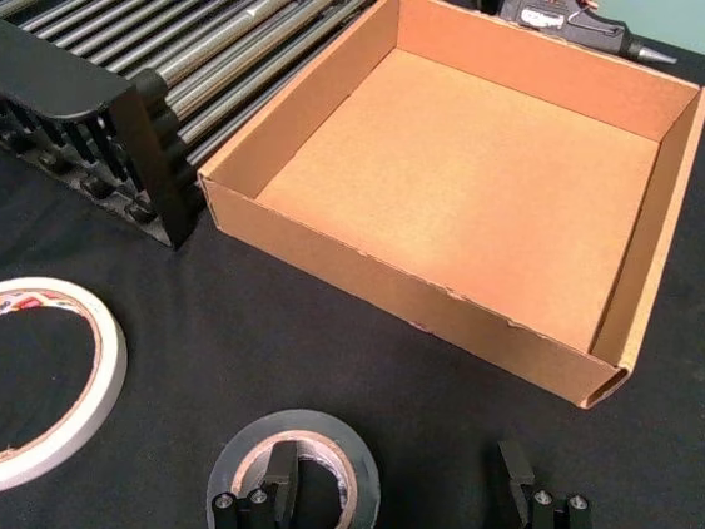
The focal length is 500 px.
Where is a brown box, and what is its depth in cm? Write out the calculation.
Position in the image: (452, 202)
Edges: (295, 77), (665, 259)
Size in pixels = sqrt((665 - 295)^2 + (259 - 77)^2) = 412 px
Physical size: about 20.1 cm
Distance = focal length * physical size / size in pixels = 500 * 20.1 / 412 = 24.4 cm
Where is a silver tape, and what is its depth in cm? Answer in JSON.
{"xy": [360, 466], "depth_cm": 17.6}
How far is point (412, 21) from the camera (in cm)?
32.7
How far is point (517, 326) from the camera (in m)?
0.190
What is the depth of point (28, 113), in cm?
25.4
